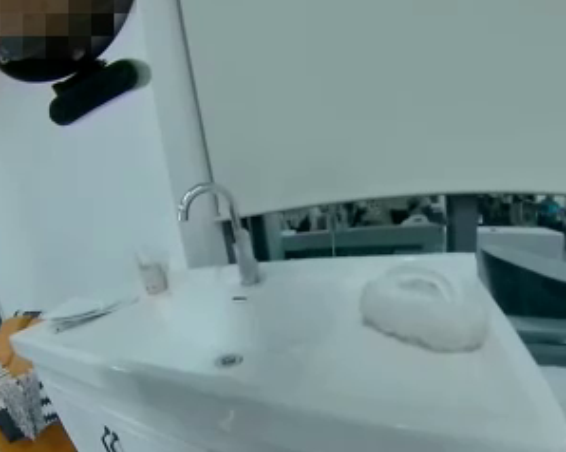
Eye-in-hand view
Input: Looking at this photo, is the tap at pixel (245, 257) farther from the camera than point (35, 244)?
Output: No
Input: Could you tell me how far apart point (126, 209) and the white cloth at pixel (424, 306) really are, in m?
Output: 0.969 meters
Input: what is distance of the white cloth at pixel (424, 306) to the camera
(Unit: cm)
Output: 32.7 centimeters
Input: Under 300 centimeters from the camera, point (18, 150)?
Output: Yes
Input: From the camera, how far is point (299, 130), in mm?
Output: 867 millimeters
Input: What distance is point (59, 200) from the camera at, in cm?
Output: 114.7 centimeters
